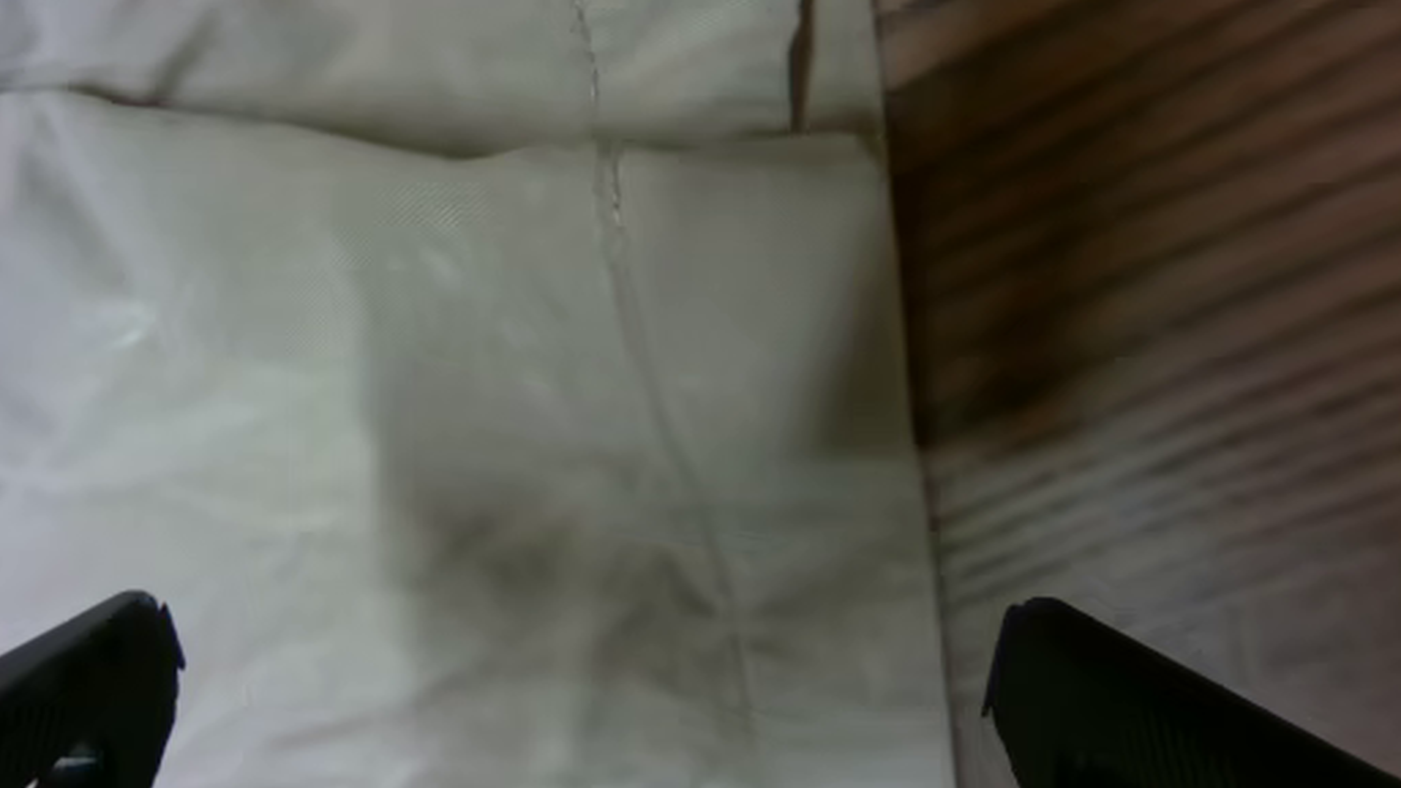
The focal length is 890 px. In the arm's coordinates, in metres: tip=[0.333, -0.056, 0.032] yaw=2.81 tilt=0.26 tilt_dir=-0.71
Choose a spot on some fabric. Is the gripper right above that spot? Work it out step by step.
Fabric: pixel (293, 301)
Where the gripper would land: (651, 467)
Offset right in the picture ≈ -0.059 m
Offset up in the picture ≈ 0.021 m
Picture right, in the arm's axes = (cos(yaw), sin(yaw)) = (cos(2.81), sin(2.81)) = (-0.946, 0.326)
Picture up, in the arm's axes = (-sin(yaw), cos(yaw)) = (-0.326, -0.946)
Move = offset right × picture right + offset up × picture up = -0.059 × (-0.946, 0.326) + 0.021 × (-0.326, -0.946) = (0.049, -0.039) m
Target = tip + move = (0.333, -0.056) + (0.049, -0.039) = (0.382, -0.095) m
Distance to move = √(0.049² + (-0.039)²) = 0.063 m
Lined up (within 0.02 m)? 0.063 ≥ 0.02, so no
